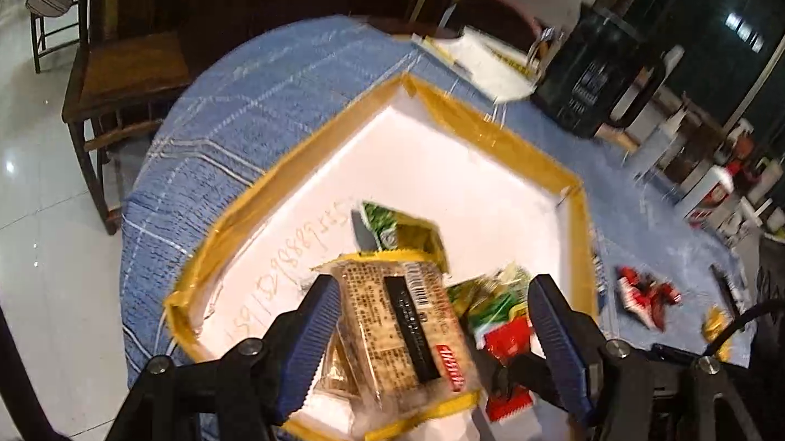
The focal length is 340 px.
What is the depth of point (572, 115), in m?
0.560
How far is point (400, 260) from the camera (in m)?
0.186
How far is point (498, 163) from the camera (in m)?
0.363
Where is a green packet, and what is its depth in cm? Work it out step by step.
Location: (394, 230)
Endpoints: (363, 220), (445, 250)
Span in pixels = sqrt((445 - 363)^2 + (250 - 220)^2) = 87 px
True span ≈ 5.6 cm
Distance from the camera = focal length * true span / span in pixels = 340 * 5.6 / 87 = 21.9 cm
